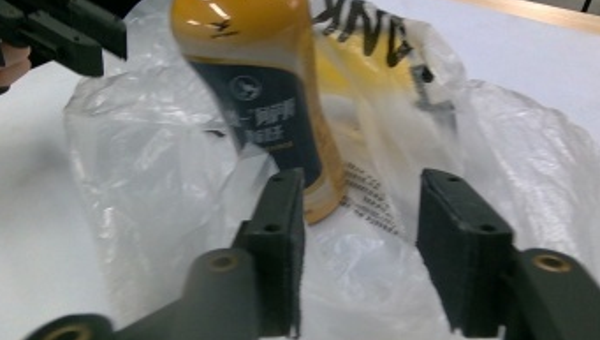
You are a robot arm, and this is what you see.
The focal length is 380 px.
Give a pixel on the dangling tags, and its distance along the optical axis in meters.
I can't see the dangling tags here.
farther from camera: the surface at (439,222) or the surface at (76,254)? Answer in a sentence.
That would be the surface at (76,254).
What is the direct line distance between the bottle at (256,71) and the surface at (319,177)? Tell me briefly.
~0.070m
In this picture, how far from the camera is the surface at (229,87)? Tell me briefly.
Close to 0.159m.
